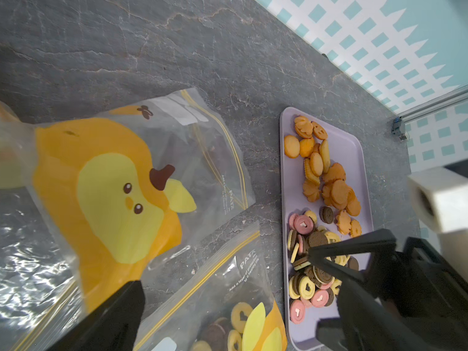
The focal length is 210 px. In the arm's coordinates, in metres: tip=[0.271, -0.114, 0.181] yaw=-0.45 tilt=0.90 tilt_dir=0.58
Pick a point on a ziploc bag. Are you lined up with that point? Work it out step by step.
Ziploc bag: pixel (218, 323)
Going straight down, the gripper lands at: (157, 261)
Gap right in the image ≈ 0.062 m
Gap up in the image ≈ -0.061 m
Image right, in the arm's axes = (cos(yaw), sin(yaw)) = (cos(-0.45), sin(-0.45)) = (0.900, -0.435)
Image up, in the arm's axes = (-sin(yaw), cos(yaw)) = (0.435, 0.900)
Move = gap right × image right + gap up × image up = 0.062 × (0.900, -0.435) + (-0.061) × (0.435, 0.900) = (0.029, -0.082) m
New position = tip + move = (0.271, -0.114) + (0.029, -0.082) = (0.300, -0.196) m
Length of the move = √(0.029² + (-0.082)²) = 0.087 m
Lined up (within 0.02 m)? 0.087 ≥ 0.02, so no
